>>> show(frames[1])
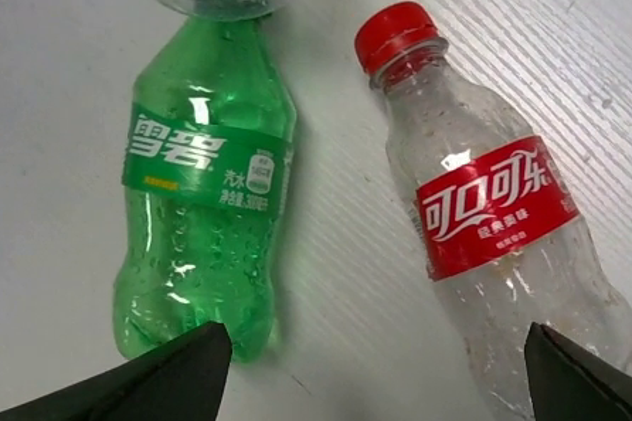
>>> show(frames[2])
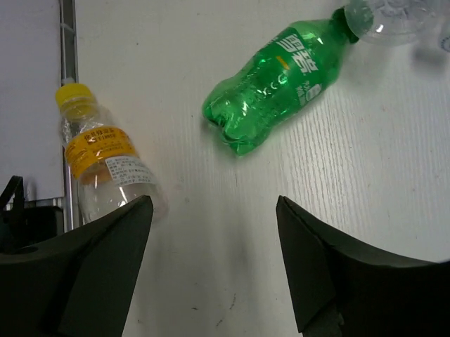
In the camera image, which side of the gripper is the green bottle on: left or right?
right
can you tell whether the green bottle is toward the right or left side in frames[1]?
left
